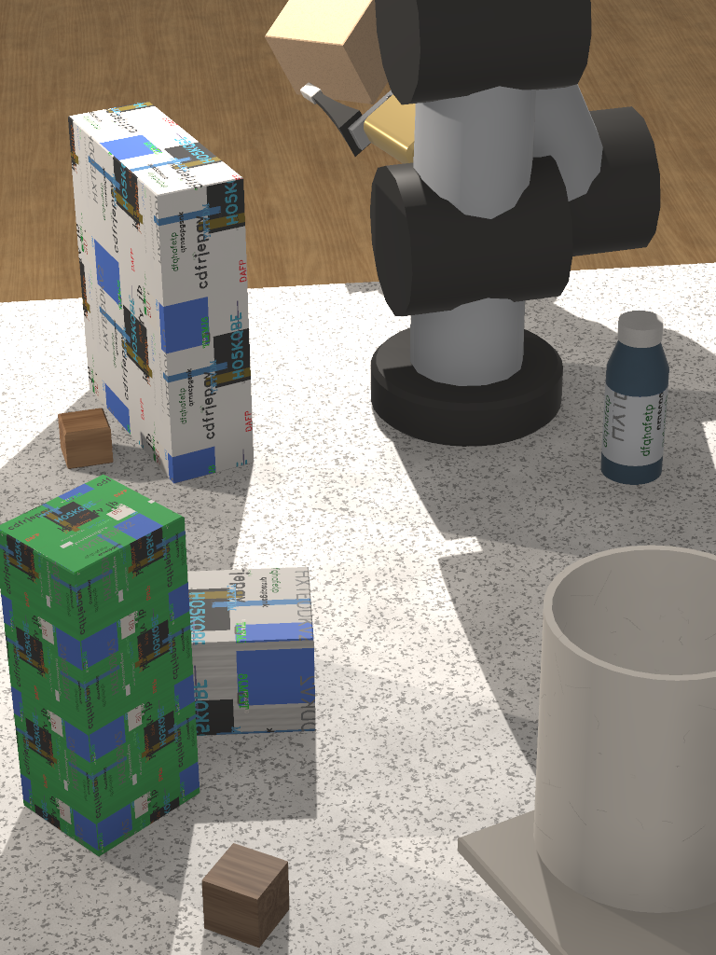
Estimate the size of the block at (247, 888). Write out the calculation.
True size ≈ 4.5 cm
Edges: (231, 937), (260, 851)
Apparent size = √((260 - 231)² + (937 - 851)²) = 91 px
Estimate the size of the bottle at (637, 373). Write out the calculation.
True size ≈ 12.1 cm
Edges: (630, 484), (641, 310)
Apparent size = √((641 - 630)² + (484 - 310)²) = 174 px
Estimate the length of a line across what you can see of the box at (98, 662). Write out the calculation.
True size ≈ 19.9 cm
Edges: (88, 482), (109, 850)
Apparent size = √((109 - 88)² + (850 - 482)²) = 369 px
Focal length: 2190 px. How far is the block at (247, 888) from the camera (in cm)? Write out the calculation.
Depth = focal length · true size / apparent size = 2190 · 4.5 / 91 = 108.3 cm
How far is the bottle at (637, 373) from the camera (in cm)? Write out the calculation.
Depth = focal length · true size / apparent size = 2190 · 12.1 / 174 = 152.3 cm
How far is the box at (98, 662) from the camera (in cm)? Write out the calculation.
Depth = focal length · true size / apparent size = 2190 · 19.9 / 369 = 118.1 cm
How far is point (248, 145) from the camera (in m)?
3.976
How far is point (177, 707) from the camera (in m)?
1.177
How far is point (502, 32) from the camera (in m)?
1.395
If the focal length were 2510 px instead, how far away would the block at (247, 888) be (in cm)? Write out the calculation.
Depth = focal length · true size / apparent size = 2510 · 4.5 / 91 = 124.1 cm
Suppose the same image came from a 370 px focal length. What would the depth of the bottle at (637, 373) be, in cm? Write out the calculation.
Depth = focal length · true size / apparent size = 370 · 12.1 / 174 = 25.7 cm
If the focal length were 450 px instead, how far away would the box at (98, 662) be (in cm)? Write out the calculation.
Depth = focal length · true size / apparent size = 450 · 19.9 / 369 = 24.3 cm
